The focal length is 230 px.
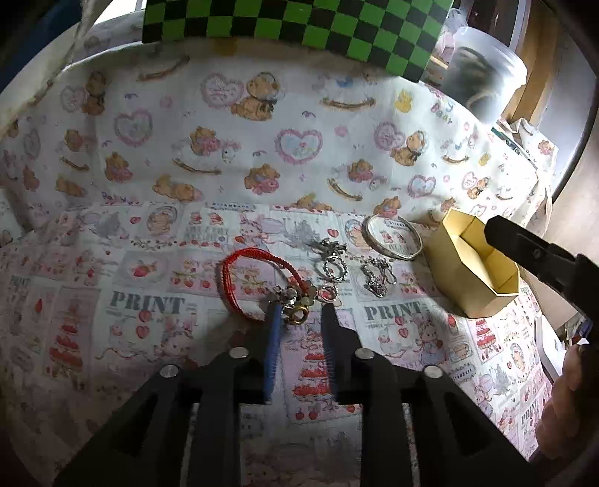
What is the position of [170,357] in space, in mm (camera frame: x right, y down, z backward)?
(-70, 59, -102)

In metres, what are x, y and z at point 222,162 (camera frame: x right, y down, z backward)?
(-0.059, -0.068, -0.163)

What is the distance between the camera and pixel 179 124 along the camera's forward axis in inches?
5.12

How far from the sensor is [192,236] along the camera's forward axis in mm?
159

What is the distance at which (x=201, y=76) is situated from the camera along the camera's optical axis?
107 millimetres

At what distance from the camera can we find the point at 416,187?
20.5 centimetres

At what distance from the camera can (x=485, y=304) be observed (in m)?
0.152

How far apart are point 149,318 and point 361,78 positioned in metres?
0.206

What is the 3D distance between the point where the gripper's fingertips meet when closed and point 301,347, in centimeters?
2.4

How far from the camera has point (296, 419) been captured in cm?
10.0

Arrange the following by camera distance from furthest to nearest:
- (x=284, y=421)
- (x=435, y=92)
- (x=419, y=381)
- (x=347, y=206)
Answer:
(x=347, y=206) → (x=435, y=92) → (x=284, y=421) → (x=419, y=381)

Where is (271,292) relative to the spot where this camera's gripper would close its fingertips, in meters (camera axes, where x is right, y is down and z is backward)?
(-0.017, -0.007, -0.018)

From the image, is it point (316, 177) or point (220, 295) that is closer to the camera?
point (220, 295)

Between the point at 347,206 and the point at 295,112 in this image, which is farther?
the point at 347,206

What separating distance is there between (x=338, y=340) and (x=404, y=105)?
167 millimetres

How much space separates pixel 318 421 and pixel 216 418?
81 millimetres

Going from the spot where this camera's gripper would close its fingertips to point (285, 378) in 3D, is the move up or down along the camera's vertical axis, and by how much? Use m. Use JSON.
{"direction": "down", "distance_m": 0.037}

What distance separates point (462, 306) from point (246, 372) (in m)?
0.201

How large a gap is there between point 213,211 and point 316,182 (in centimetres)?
9.2

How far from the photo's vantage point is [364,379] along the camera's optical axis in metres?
0.067

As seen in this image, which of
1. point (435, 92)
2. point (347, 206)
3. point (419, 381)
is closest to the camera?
point (419, 381)

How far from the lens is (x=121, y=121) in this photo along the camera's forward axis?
0.113m

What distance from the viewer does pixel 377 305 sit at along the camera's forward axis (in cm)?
16.2

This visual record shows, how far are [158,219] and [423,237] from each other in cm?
26.4

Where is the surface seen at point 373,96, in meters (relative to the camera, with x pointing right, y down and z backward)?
(0.054, -0.110, -0.132)

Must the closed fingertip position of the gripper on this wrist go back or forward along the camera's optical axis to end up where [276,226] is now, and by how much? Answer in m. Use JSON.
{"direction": "forward", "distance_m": 0.057}
